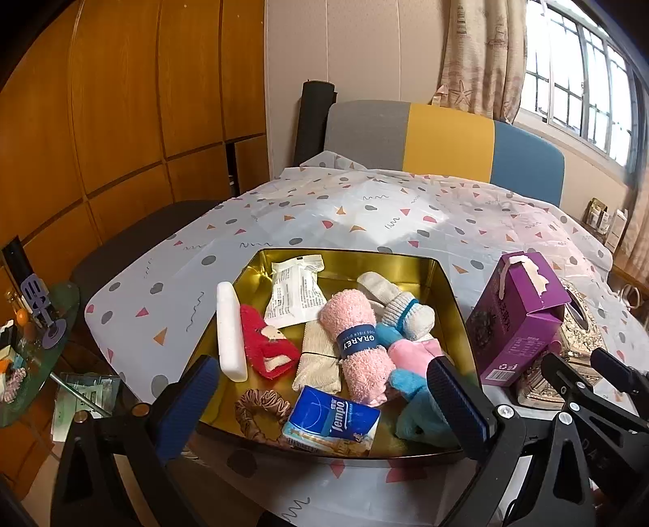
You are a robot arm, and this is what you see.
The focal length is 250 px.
In this picture, how far from the camera is the gold tin tray at (365, 260)? (Unit: mm)
374 millimeters
Is the red sock at (266, 345) or the point at (451, 306) the nearer one?
the red sock at (266, 345)
From the camera's viewpoint, is the rolled pink towel at (359, 341) closer in than the point at (504, 209)? (Y/N)
Y
how far between the rolled pink towel at (359, 341) and the blue Tempo tissue pack at (333, 420)
(Unit: mm)
79 millimeters
Camera-to-blue Tempo tissue pack at (333, 420) range? (Unit: mm)
189 millimeters
For the point at (394, 325) and the purple carton at (519, 316), whose distance to the camera is larger?
the point at (394, 325)
For my depth test, please say which of the point at (402, 416) and the brown scrunchie at (262, 412) is the farther object.
the brown scrunchie at (262, 412)
